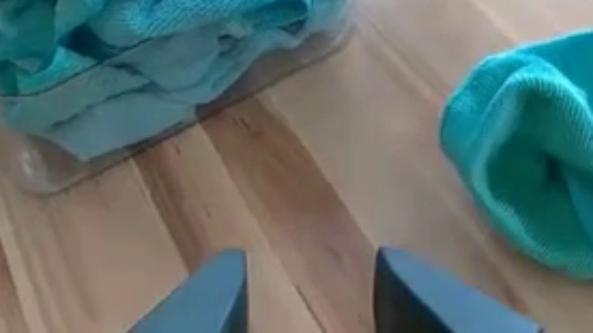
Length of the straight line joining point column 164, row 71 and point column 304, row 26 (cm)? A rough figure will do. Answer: 9 centimeters.
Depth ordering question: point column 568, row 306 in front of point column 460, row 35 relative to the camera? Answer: Yes.
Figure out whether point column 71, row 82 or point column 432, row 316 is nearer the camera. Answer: Point column 432, row 316.
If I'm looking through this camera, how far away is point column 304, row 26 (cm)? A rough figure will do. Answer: 41 centimeters.
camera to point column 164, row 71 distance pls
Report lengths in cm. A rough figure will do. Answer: 37 centimeters.
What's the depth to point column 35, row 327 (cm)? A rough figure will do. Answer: 36 centimeters.
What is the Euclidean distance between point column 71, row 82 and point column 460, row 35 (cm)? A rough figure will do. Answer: 22 centimeters.
